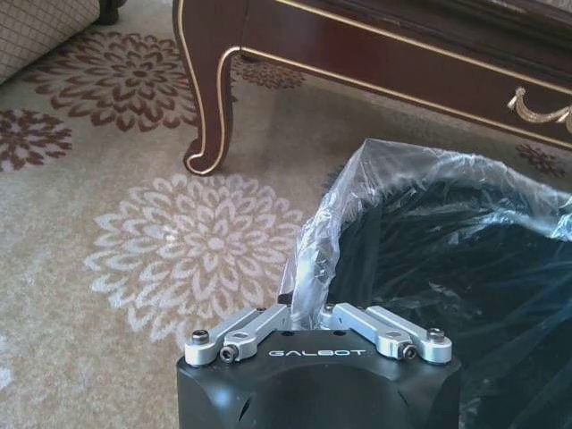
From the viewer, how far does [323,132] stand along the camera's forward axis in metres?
1.090

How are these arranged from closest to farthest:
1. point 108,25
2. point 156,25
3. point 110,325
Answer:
1. point 110,325
2. point 108,25
3. point 156,25

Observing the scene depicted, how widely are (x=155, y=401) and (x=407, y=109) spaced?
1290 millimetres

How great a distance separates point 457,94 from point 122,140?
0.732 metres

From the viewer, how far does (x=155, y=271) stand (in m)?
0.631

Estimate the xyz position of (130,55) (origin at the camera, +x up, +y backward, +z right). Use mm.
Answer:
(523, -1110, -499)

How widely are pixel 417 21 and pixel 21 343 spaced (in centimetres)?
76.7

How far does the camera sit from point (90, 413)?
0.465 meters

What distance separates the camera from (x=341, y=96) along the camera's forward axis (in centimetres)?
129.6

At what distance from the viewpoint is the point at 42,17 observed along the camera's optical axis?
0.862 metres

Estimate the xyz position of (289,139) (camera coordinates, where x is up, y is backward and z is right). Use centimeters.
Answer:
(23.1, -101.6, 0.6)

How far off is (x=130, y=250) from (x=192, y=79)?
33.9cm

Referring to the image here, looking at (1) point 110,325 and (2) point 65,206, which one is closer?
(1) point 110,325

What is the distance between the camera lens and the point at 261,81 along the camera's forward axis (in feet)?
3.991

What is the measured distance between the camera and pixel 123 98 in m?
0.952

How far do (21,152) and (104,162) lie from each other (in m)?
0.160

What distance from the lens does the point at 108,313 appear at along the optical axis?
559mm

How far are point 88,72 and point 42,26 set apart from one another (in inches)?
5.61

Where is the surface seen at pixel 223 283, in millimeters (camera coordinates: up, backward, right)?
(-117, -648, -116)

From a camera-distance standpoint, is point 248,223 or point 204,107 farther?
point 248,223

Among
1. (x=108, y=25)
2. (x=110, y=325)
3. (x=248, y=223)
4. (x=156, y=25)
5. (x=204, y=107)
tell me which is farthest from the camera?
(x=156, y=25)

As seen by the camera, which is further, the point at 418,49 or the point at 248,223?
the point at 248,223

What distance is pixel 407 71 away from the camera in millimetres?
611
